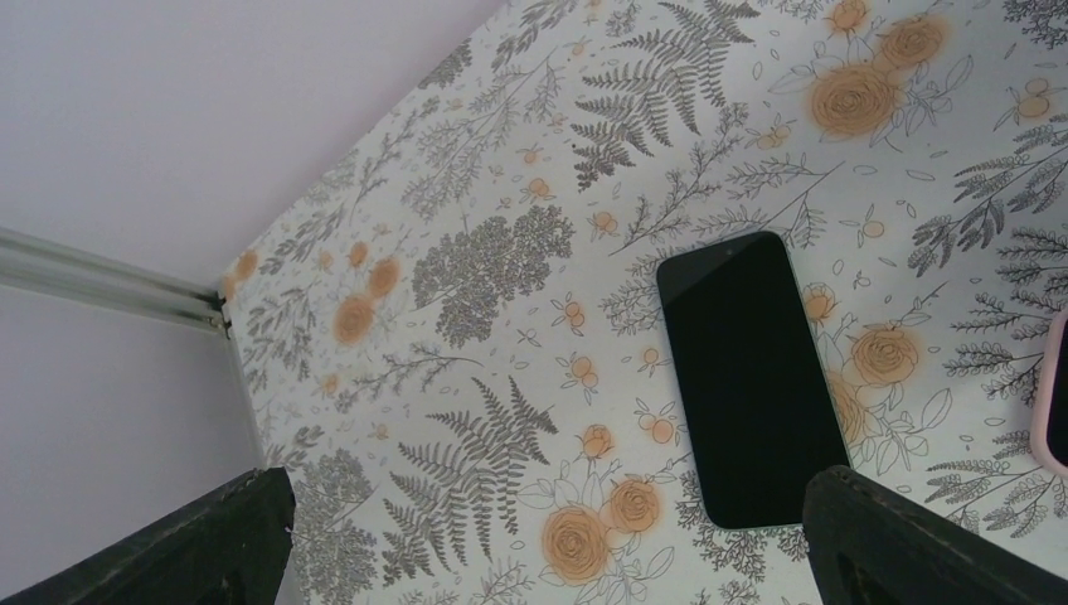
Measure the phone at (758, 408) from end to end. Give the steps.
True span ≈ 14.4 cm
Edges: (717, 245), (787, 523)
Span in pixels = sqrt((787 - 717)^2 + (523 - 245)^2) = 287 px
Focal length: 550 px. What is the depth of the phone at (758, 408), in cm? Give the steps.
Depth = focal length * true span / span in pixels = 550 * 14.4 / 287 = 27.6 cm
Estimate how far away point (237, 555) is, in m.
0.079
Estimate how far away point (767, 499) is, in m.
0.259
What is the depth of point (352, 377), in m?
0.410
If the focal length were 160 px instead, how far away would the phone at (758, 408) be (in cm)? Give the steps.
Depth = focal length * true span / span in pixels = 160 * 14.4 / 287 = 8.0 cm
